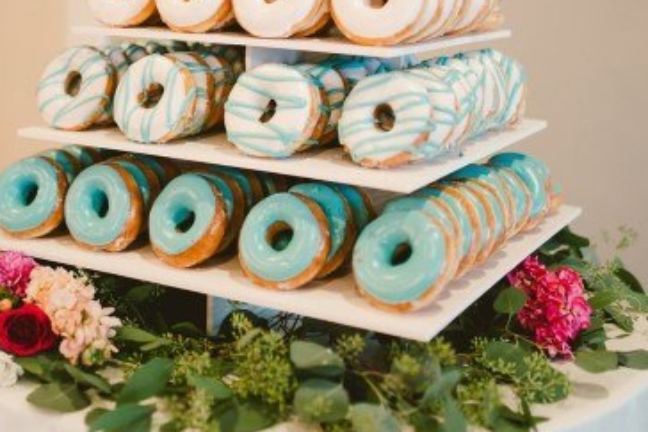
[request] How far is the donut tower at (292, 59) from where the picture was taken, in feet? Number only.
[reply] 5.1
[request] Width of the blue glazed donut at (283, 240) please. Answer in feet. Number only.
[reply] 0.3
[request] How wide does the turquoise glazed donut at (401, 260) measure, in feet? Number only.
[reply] 0.3
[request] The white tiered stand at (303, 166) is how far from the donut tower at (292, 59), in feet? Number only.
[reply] 0.5
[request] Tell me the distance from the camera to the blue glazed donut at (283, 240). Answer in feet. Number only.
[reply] 4.9
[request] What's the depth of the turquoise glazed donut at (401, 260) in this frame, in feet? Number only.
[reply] 4.7
